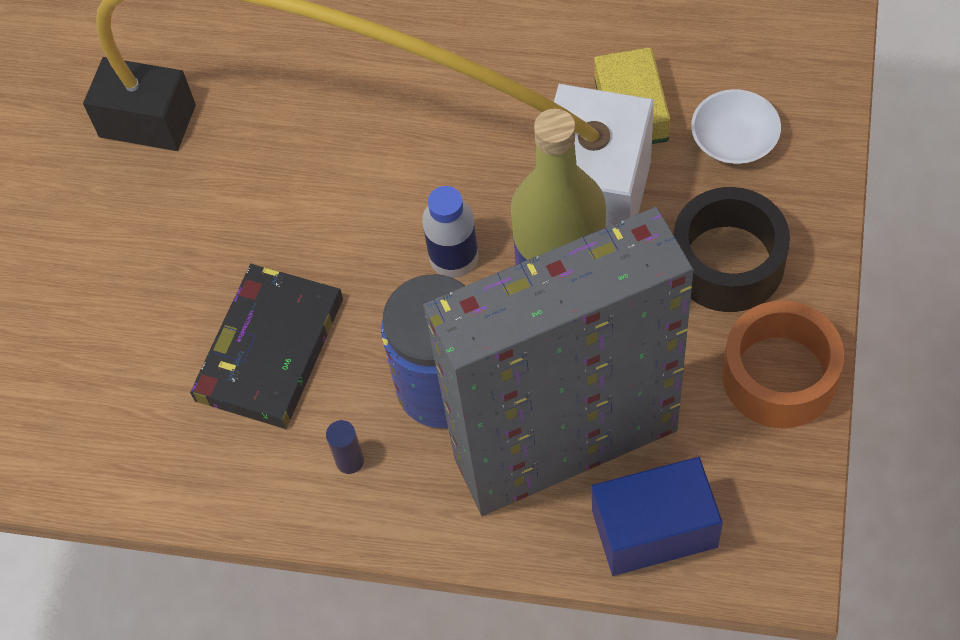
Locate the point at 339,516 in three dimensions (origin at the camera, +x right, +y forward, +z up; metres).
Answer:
(-0.120, 1.414, -0.167)

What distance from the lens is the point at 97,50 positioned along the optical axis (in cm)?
166.3

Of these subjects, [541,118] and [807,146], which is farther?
[807,146]

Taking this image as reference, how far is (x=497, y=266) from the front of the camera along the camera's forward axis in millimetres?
1517

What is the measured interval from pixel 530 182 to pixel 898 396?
105.7cm

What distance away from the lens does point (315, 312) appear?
4.868 ft

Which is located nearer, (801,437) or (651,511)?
(651,511)

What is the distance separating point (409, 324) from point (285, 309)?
0.611 feet

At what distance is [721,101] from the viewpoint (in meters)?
1.566

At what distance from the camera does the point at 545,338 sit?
117.1 centimetres

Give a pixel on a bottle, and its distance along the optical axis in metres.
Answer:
(450,233), 1.451 metres

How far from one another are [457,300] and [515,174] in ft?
1.334

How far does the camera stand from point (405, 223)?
1545mm

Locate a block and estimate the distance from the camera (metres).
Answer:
(656, 516), 1.330 metres

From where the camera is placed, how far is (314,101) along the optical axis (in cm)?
161.6

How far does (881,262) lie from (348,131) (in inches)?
38.27

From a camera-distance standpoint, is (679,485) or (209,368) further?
(209,368)

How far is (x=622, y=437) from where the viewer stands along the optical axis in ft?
4.556

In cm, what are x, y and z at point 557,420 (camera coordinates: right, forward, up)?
(6.1, 130.2, -7.9)
